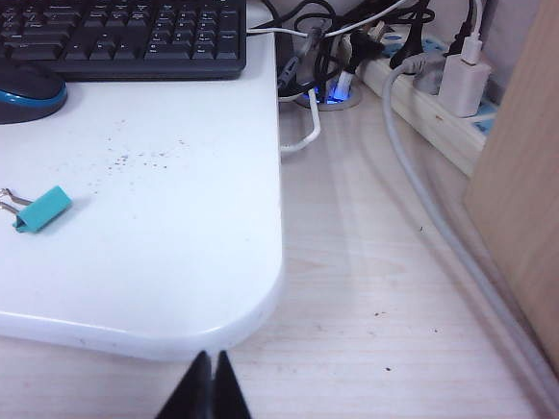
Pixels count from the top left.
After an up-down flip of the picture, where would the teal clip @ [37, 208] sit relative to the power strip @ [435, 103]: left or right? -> left
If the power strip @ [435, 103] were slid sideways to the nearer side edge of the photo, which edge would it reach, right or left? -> right
